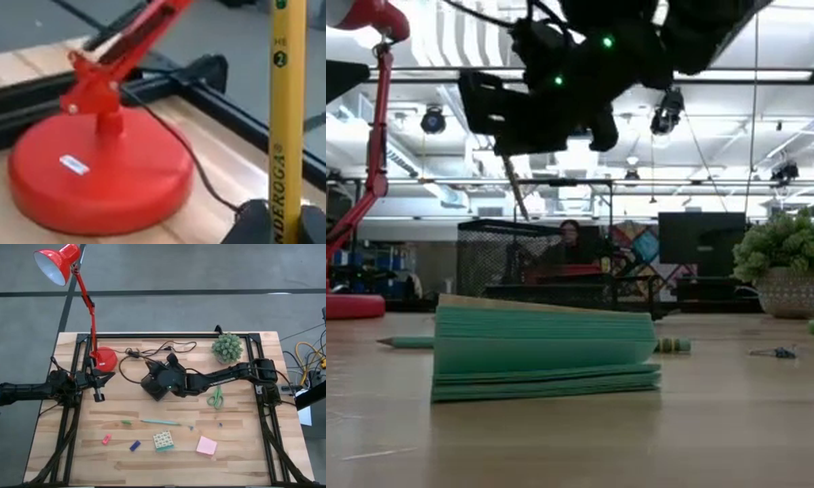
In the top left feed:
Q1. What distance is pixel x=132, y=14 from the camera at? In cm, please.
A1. I'd estimate 39.3 centimeters.

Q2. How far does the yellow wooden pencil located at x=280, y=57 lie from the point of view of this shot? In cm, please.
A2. 9.9 centimeters from the camera.

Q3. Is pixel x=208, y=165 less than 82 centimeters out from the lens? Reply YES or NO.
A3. YES.

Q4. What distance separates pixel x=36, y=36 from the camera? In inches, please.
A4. Around 107.7 inches.

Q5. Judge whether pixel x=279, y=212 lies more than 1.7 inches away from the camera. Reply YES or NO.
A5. YES.

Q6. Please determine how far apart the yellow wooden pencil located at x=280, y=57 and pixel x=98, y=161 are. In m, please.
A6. I'd say 0.305 meters.

